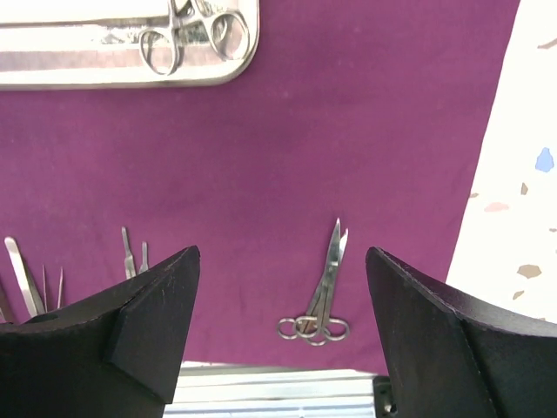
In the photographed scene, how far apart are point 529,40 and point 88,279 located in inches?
15.33

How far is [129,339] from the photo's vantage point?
8.2 centimetres

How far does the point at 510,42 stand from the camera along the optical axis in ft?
0.673

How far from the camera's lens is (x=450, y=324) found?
0.241ft

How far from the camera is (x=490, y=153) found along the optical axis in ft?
0.785

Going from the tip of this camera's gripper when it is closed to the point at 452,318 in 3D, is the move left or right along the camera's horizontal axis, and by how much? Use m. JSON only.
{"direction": "right", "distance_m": 0.038}

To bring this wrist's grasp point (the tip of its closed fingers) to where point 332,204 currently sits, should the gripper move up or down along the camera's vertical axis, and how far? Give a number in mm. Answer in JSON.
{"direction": "up", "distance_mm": 26}

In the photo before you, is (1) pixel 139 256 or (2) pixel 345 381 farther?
(2) pixel 345 381

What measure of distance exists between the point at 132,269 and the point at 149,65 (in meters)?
0.178

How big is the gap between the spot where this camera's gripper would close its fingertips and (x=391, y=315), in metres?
0.053

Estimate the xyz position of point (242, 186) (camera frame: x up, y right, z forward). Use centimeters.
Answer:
(2.1, -3.3, 26.2)

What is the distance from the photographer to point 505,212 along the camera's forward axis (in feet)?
0.856

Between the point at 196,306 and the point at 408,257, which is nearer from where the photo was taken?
the point at 408,257

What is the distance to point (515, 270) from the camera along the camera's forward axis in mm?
286

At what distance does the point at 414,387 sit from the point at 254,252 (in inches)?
8.15

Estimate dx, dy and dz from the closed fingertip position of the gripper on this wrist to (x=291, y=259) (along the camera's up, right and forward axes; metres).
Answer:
(-0.020, 0.006, 0.143)

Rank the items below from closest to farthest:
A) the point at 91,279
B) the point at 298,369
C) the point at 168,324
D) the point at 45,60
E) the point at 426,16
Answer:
the point at 168,324
the point at 426,16
the point at 45,60
the point at 91,279
the point at 298,369

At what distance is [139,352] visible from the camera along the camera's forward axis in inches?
3.46

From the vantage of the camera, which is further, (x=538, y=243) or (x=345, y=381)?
(x=345, y=381)

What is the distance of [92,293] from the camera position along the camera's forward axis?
32.7 centimetres

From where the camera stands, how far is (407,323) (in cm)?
9.9

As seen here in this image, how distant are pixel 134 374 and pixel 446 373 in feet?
0.245

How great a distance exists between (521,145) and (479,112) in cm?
4.2

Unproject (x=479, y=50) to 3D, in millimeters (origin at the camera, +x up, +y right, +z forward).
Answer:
(100, 119, 207)

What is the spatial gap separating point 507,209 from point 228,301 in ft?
0.811

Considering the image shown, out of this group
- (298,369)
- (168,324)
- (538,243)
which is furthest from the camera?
(298,369)

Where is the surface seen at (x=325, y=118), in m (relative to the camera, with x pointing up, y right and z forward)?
(0.065, 0.028, 0.233)
